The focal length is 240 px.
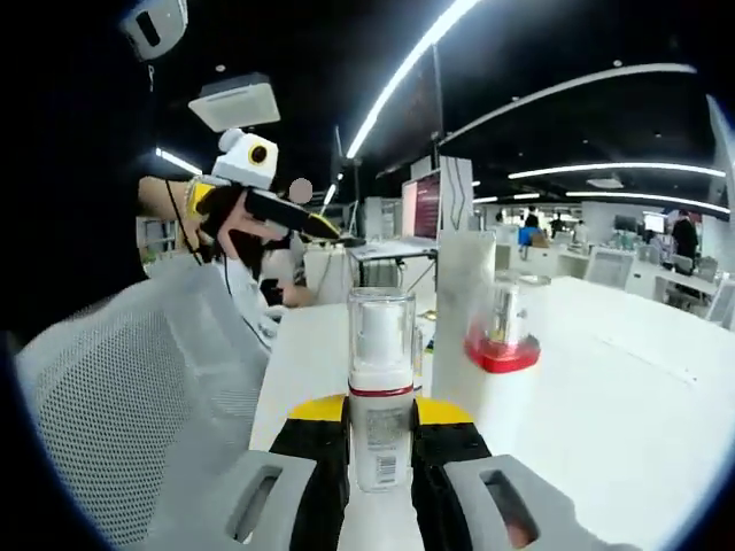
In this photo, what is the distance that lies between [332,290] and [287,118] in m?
2.79

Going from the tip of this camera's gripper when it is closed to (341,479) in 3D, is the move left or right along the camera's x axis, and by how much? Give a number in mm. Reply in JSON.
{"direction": "left", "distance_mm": 23}

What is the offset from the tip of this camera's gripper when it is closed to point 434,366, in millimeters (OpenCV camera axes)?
(32, 10, 60)

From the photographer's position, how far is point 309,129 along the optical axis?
3.16m

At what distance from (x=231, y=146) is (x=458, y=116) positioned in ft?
12.83

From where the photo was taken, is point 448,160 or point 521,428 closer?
point 521,428

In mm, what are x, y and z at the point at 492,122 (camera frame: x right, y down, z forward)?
(1738, -2597, 2869)

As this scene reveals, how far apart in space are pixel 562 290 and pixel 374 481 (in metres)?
0.87

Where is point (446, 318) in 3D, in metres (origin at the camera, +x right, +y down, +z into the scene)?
(0.047, 0.023, 0.171)

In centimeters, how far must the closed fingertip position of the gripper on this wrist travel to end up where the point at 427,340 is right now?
29.2

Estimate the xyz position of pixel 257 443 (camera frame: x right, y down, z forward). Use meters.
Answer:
(-0.121, 0.154, 0.178)

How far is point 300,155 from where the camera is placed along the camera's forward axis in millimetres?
4135

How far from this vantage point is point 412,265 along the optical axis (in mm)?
1818

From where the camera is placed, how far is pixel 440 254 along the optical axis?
17.7 centimetres

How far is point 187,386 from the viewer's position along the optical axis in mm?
193

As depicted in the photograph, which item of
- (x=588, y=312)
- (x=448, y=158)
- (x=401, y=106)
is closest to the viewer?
(x=588, y=312)

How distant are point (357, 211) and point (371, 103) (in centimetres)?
220.9

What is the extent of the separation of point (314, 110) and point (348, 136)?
102.3 cm

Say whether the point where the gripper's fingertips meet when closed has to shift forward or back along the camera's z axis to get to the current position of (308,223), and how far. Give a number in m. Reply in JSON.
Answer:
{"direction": "forward", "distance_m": 0.145}

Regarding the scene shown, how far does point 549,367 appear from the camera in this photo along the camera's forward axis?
10.98 inches

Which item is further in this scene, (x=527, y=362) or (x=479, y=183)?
(x=479, y=183)

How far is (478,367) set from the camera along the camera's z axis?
0.12m

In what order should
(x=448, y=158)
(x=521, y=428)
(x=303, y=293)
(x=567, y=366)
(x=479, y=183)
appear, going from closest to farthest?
(x=521, y=428)
(x=567, y=366)
(x=303, y=293)
(x=448, y=158)
(x=479, y=183)

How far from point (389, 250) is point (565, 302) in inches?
22.11

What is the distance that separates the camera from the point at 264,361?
0.34 metres

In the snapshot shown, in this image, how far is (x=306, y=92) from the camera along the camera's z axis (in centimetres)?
214.6

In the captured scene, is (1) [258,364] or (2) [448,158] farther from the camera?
(2) [448,158]
